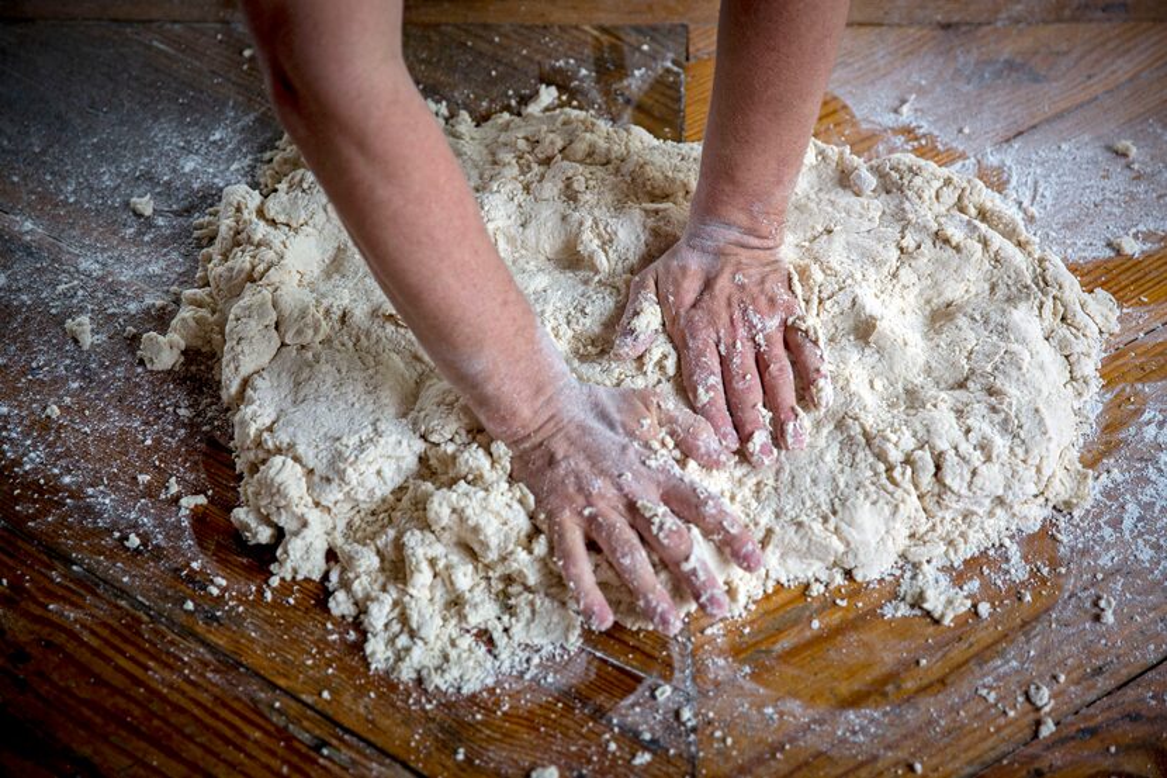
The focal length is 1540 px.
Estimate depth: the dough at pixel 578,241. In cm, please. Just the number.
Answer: 111.5
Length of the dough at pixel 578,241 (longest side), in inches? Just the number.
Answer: 25.2
